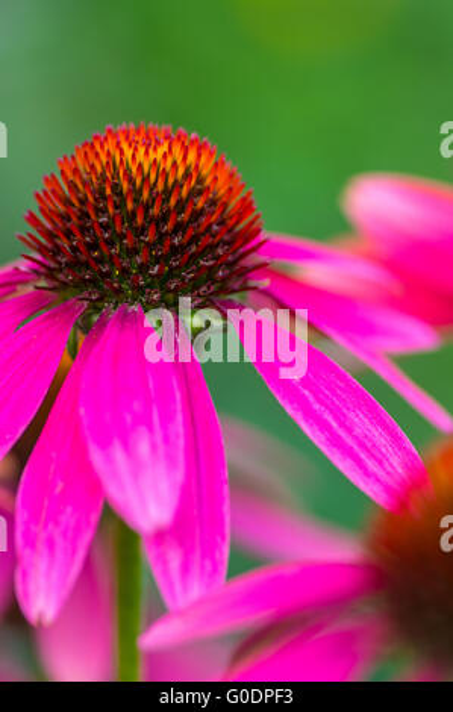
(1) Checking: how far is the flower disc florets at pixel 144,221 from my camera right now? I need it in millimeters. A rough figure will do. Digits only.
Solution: 244
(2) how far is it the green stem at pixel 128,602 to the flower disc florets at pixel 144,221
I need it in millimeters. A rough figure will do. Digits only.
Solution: 59
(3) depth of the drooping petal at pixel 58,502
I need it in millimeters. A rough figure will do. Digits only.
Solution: 195
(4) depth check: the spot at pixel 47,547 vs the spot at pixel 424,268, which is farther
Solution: spot at pixel 424,268
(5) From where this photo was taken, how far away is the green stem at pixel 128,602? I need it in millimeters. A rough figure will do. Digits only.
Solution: 214
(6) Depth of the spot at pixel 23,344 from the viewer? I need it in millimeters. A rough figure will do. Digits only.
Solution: 225
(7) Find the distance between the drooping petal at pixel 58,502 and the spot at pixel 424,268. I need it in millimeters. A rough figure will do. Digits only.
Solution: 107
